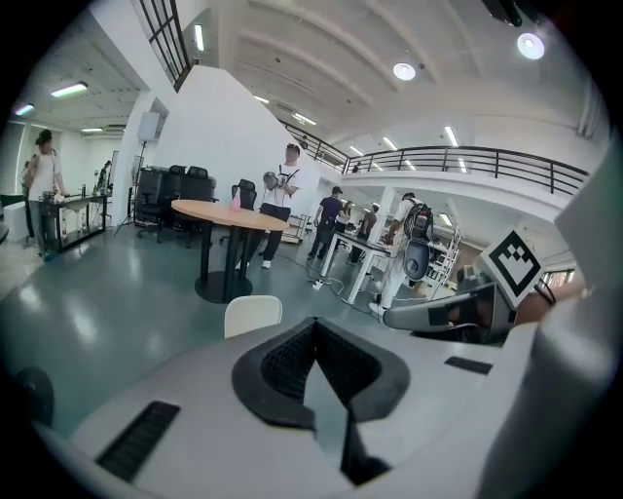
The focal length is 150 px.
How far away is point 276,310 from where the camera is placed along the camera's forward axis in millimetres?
447

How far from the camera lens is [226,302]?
3.532 ft

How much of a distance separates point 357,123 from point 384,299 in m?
6.558

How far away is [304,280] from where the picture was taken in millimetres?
1952

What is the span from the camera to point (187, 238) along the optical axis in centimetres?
187.9

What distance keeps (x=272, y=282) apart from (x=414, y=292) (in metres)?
2.934

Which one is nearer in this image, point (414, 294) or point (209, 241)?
point (209, 241)

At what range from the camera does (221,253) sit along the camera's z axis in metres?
1.861

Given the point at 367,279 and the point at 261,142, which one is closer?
the point at 367,279

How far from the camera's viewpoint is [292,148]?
158.7 cm

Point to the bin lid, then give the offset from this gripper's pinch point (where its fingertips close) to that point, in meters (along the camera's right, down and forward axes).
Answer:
(253,313), offset (-0.187, 0.140, 0.299)

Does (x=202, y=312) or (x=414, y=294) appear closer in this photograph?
(x=202, y=312)

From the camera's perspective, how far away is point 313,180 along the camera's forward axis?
3.458 m

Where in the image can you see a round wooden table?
(229,215)

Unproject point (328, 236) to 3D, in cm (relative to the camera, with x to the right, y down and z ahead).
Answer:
(30.3, -25.2, 277.3)

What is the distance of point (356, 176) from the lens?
4393 millimetres

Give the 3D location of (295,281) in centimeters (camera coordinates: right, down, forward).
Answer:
(-22.0, 40.6, 185.4)

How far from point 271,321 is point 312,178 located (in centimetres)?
358.4

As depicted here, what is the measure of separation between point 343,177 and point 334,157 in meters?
0.906
